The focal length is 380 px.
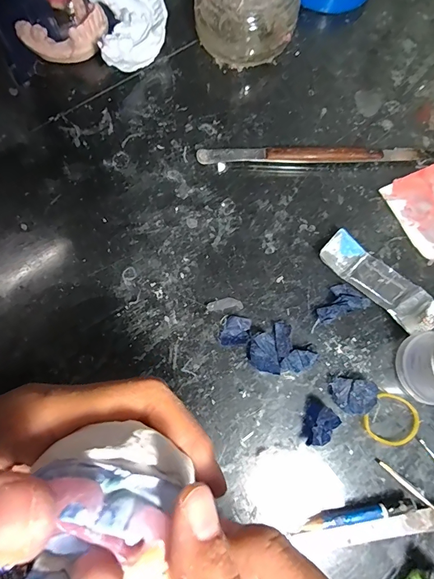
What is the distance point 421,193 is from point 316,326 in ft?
0.413

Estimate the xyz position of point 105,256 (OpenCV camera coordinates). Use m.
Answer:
(-0.076, -0.023, 0.254)

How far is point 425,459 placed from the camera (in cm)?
23.1

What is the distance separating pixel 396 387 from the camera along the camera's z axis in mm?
239

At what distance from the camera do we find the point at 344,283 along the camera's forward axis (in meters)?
0.250

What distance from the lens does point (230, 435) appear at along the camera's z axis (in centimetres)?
23.0

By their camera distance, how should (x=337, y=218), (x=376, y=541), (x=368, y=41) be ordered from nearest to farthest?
(x=376, y=541) → (x=337, y=218) → (x=368, y=41)

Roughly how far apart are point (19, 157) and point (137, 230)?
105 millimetres

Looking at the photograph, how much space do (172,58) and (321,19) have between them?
0.131 meters

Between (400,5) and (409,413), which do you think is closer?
(409,413)

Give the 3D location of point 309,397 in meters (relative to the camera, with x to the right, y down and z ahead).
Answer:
(0.058, 0.068, 0.238)

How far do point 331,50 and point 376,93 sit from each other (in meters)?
0.053

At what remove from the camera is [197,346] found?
0.241 metres

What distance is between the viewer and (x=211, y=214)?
0.262 meters

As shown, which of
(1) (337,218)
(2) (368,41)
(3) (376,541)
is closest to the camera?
(3) (376,541)

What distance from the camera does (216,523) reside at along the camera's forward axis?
0.092 meters

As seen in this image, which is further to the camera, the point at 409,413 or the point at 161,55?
the point at 161,55

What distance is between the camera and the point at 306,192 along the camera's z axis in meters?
0.271

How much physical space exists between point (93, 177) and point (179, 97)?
0.092m

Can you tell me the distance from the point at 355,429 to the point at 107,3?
34.3 cm

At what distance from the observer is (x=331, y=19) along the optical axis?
1.021 ft

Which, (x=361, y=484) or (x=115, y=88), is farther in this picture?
(x=115, y=88)

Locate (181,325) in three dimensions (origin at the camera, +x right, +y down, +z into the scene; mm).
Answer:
(-23, 23, 244)
